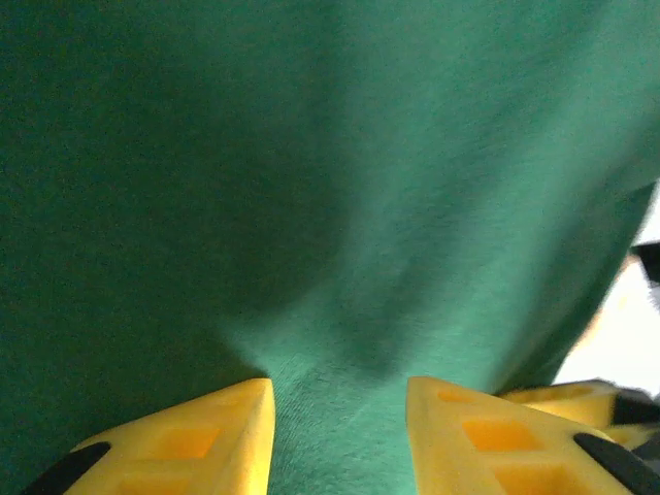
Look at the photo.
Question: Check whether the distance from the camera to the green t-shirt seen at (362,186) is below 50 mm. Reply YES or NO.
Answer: NO

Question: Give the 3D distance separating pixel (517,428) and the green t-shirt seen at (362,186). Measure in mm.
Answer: 59 mm

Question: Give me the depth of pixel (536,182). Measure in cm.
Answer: 14.2 cm

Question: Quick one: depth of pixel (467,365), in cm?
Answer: 14.2 cm

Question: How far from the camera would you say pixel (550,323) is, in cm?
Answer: 17.9 cm

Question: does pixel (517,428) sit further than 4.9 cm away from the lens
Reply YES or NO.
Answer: YES

